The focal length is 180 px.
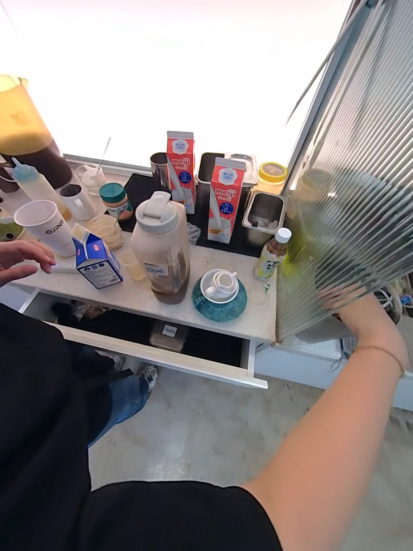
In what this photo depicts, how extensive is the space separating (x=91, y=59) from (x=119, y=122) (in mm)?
162

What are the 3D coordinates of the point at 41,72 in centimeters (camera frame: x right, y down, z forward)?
(-48.4, -59.5, 54.1)

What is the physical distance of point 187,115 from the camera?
492 millimetres

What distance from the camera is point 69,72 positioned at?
51.0 cm

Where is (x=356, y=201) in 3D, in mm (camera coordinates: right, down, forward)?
(515, -255, 632)

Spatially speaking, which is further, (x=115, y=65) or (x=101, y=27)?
(x=115, y=65)

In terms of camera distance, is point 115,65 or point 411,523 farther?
point 411,523

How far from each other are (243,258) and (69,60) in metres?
0.69

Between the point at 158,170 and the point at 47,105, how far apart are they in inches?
16.49

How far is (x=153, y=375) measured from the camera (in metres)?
1.04

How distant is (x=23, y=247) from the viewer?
0.876 feet

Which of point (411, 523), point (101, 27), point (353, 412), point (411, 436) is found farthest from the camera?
point (411, 436)

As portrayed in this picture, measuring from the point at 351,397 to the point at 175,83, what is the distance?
0.60 metres

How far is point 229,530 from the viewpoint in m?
0.14

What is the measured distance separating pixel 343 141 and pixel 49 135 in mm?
933

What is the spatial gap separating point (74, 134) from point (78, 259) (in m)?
0.62

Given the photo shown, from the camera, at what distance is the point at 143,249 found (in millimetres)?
299

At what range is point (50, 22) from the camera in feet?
1.35

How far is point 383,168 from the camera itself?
0.55 m

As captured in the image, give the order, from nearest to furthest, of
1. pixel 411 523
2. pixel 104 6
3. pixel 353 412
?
pixel 353 412
pixel 104 6
pixel 411 523

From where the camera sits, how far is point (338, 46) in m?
0.36

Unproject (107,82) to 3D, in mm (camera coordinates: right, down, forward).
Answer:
(-256, -500, 479)

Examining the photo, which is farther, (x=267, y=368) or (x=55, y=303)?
(x=267, y=368)
